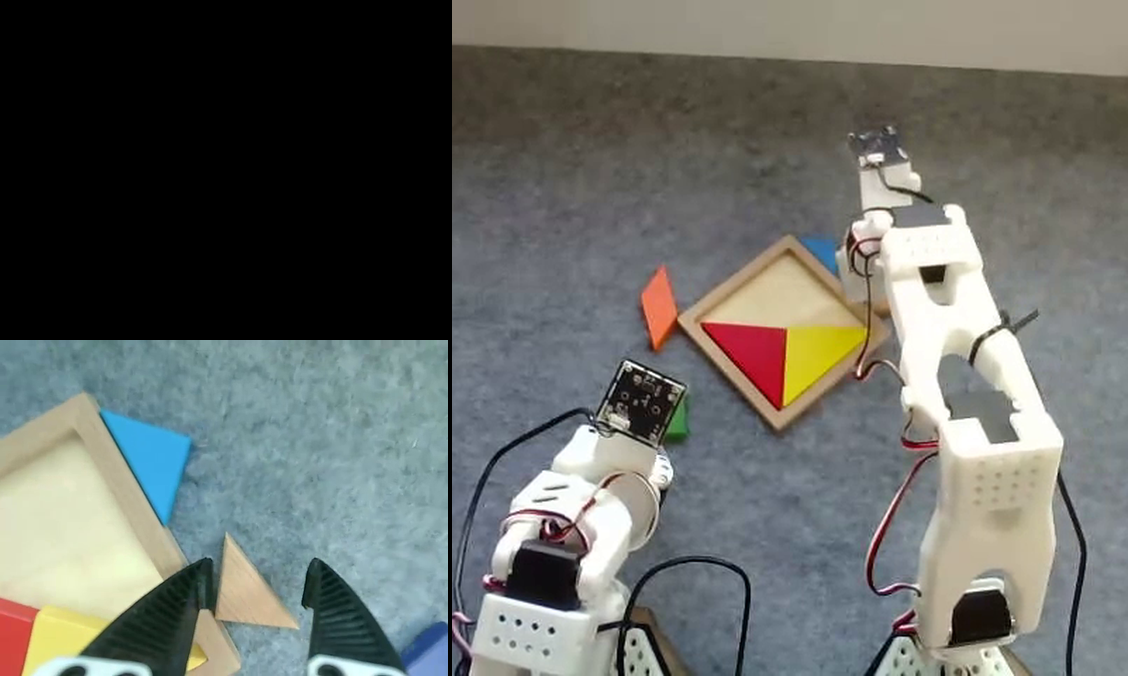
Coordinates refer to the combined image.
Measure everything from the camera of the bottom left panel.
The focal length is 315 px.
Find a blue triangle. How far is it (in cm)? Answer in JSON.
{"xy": [150, 459], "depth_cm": 11.8}
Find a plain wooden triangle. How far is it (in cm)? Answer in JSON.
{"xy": [245, 592], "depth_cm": 12.6}
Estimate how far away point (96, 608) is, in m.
0.13
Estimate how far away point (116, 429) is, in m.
0.12
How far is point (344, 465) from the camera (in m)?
0.13
